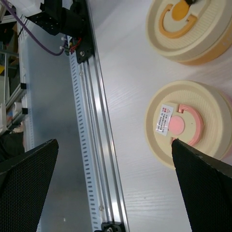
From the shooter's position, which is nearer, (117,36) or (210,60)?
(210,60)

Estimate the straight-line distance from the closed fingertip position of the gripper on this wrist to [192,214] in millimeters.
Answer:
72

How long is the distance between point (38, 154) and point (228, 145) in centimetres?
19.7

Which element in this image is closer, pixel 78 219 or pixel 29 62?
pixel 78 219

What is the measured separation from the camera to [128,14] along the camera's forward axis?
1.332 ft

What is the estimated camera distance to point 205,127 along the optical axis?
0.21m

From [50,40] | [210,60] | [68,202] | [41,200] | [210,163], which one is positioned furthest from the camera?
[50,40]

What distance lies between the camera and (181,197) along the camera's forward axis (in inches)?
11.76

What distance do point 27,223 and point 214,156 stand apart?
0.18 metres

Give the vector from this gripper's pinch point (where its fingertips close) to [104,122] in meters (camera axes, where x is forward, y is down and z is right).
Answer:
(0.302, -0.005, -0.024)

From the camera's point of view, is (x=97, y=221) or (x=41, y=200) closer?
(x=41, y=200)

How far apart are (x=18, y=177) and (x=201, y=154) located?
0.10 m

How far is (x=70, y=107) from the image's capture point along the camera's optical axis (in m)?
0.57

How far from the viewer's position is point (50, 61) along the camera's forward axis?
0.69 meters

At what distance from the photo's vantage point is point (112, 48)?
1.440 feet

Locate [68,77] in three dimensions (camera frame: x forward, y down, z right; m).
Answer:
(0.589, -0.117, -0.149)

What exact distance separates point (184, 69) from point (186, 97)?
0.09 meters

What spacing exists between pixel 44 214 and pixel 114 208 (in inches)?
16.00

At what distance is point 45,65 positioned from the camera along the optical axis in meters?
0.72

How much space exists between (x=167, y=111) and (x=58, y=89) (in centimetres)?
46.5

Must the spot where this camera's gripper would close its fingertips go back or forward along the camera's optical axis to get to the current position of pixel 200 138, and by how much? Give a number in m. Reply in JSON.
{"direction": "forward", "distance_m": 0.069}

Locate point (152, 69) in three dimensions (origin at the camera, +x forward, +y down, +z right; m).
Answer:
(0.352, -0.087, 0.069)

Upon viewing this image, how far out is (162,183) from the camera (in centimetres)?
32.6

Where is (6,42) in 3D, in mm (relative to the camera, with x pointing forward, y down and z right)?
(3446, -1333, -1993)

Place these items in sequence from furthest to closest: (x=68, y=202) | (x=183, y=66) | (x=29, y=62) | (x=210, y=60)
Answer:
1. (x=29, y=62)
2. (x=68, y=202)
3. (x=183, y=66)
4. (x=210, y=60)

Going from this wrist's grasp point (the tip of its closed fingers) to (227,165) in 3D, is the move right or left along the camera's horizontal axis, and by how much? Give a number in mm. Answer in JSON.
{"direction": "right", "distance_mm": 58}

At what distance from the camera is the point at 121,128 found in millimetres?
409
